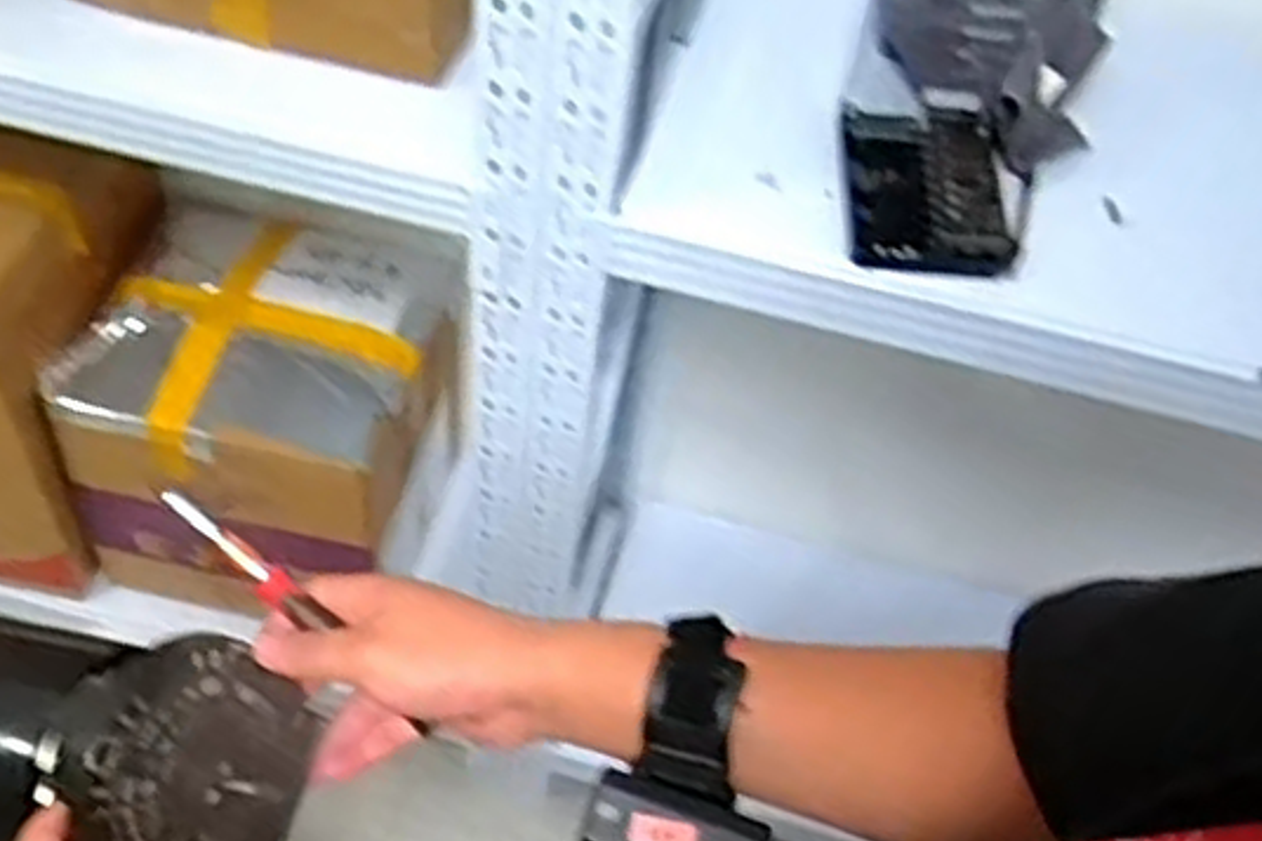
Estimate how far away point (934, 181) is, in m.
0.921
